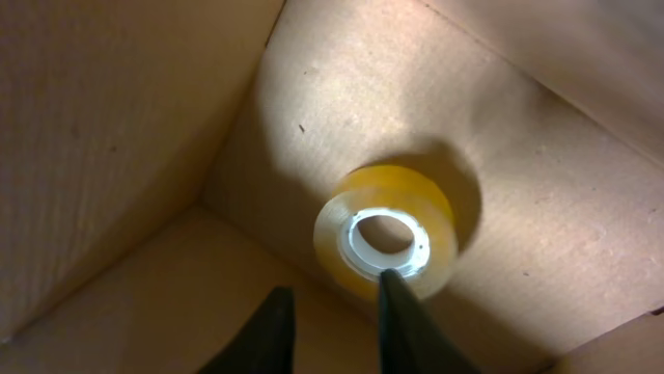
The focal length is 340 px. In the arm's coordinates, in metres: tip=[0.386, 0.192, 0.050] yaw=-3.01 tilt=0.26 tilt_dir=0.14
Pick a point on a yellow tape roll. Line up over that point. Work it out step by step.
Yellow tape roll: at (390, 191)
Spot straight below the gripper: (357, 230)
Offset right in the picture ~ 0.012 m
Offset up in the picture ~ 0.019 m
Picture right, in the arm's axes = (cos(yaw), sin(yaw)) = (cos(-3.01), sin(-3.01)) = (-0.991, -0.131)
Picture up, in the arm's axes = (-sin(yaw), cos(yaw)) = (0.131, -0.991)
Move = offset right * picture right + offset up * picture up = 0.012 * (-0.991, -0.131) + 0.019 * (0.131, -0.991) = (-0.009, -0.020) m
Goal = tip + move = (0.386, 0.192) + (-0.009, -0.020) = (0.377, 0.172) m
Length of the move = sqrt((-0.009)**2 + (-0.020)**2) = 0.022 m
Lined up before moving (within 0.02 m)? 0.022 >= 0.02, so no
